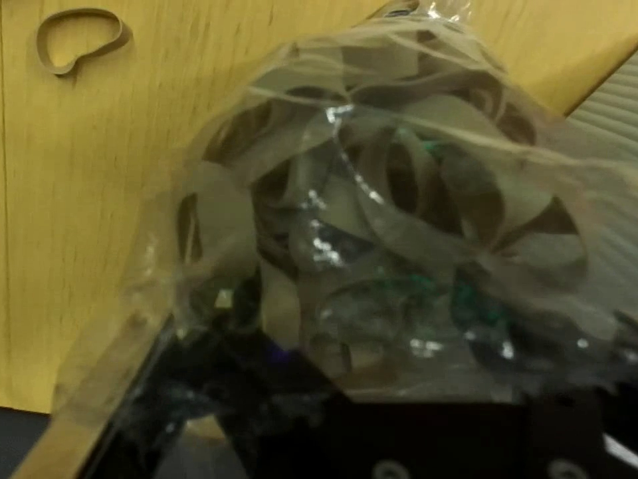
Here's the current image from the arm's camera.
How far into the scene is the point at (13, 86), counting from the camera? Roughly is fine.
Answer: 10 in
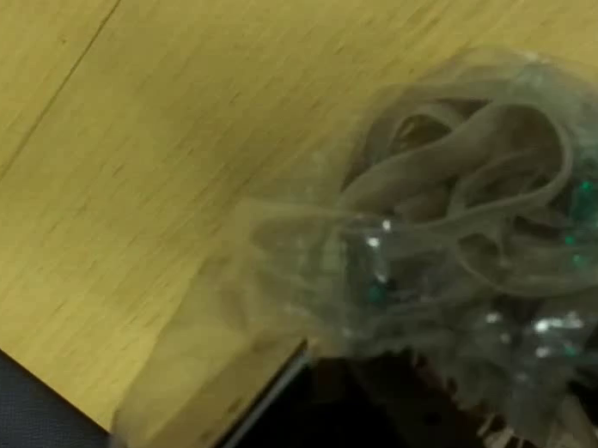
How far into the scene is the point at (117, 340), counting from the camera? Roughly is fine.
Answer: 15 in
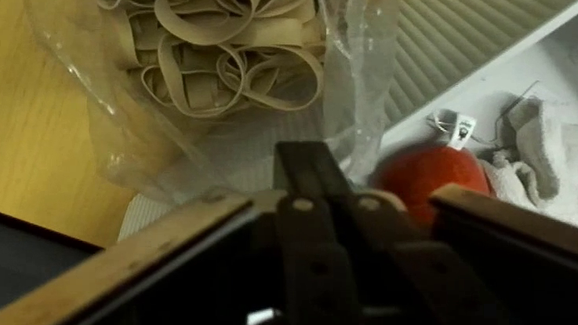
How far into the scene is the point at (37, 169), counting from the camera? Roughly is fine.
Answer: 18 in
